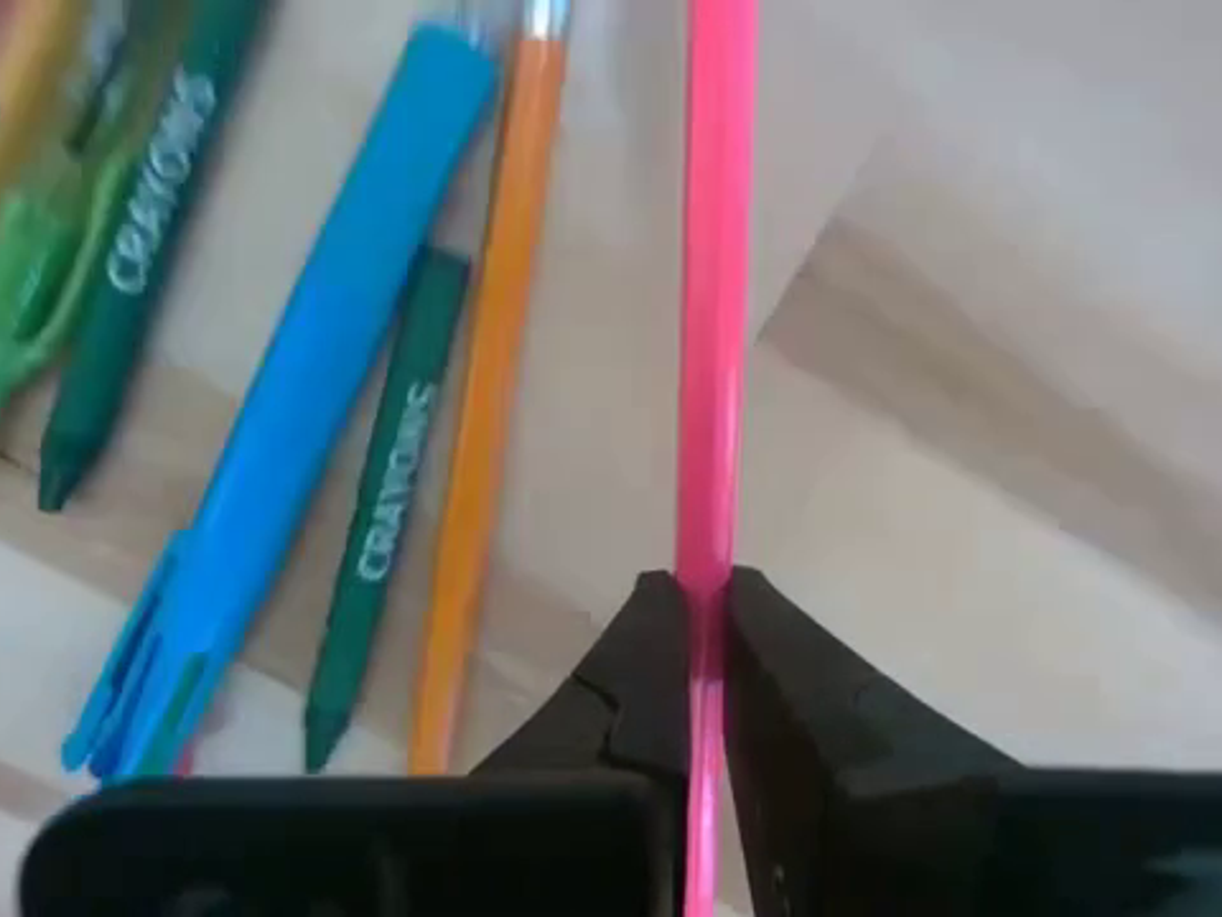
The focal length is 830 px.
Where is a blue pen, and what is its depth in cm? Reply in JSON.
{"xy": [212, 582], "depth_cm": 12.5}
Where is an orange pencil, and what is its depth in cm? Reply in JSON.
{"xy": [540, 52], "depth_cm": 12.2}
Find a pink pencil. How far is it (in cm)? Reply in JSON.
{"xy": [716, 429], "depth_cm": 9.9}
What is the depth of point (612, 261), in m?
0.130
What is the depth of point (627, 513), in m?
0.138
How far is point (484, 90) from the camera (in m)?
0.117
